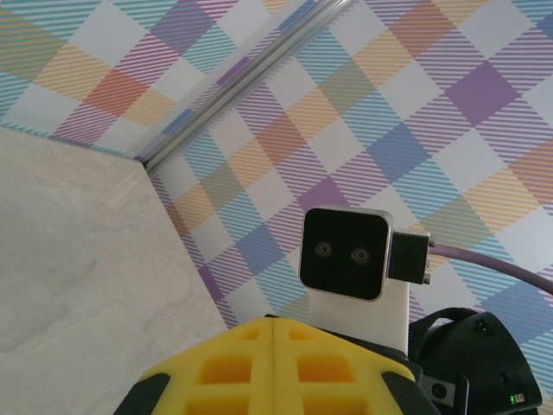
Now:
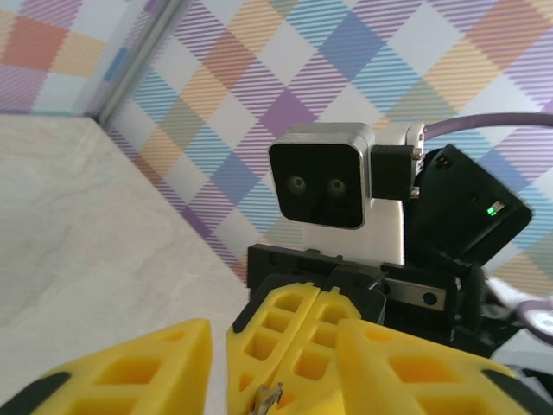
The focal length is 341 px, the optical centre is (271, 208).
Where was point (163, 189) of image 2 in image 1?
[187, 243]
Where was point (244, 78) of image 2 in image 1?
[291, 158]
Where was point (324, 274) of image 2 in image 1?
moved
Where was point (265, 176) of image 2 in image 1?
[290, 253]
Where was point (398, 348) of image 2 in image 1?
on the gripper
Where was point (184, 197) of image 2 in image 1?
[205, 256]
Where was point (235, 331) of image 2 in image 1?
moved
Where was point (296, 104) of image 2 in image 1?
[336, 192]
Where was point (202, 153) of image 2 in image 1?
[234, 217]
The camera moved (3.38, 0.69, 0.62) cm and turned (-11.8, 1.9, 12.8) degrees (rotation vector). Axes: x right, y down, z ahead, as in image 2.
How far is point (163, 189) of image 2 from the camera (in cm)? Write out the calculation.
Match in image 1: (187, 243)
Lens distortion: small
Without the rotation = (187, 243) rotated by (11.8, -1.9, -12.8) degrees = (178, 192)
Parallax in x = 178 - 163 = 15 px
Pixels from centre = 178 - 271 = -93 px
Depth = (focal length * move right - pixels from centre * move ahead) / parallax = (341 * 3.38 - (-93) * 0.62) / 15 = (1152.58 - (-57.66)) / 15 = 1210.24 / 15 = 80.7 cm
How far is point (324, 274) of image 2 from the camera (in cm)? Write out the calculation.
Match in image 1: it moved, so can't triangulate
Depth by eye ~ 16.5 cm
